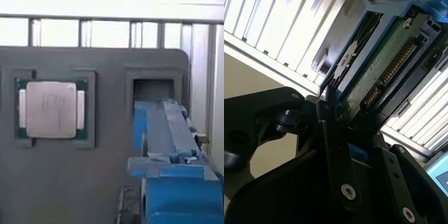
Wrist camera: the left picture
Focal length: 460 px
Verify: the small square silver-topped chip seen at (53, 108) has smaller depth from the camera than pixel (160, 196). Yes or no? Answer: no
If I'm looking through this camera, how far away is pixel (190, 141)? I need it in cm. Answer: approximately 16.5cm
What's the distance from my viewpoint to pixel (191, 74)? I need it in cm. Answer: approximately 35.9cm
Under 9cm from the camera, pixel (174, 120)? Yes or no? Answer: no
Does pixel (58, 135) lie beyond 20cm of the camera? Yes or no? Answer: yes
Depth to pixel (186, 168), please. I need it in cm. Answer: approximately 13.3cm
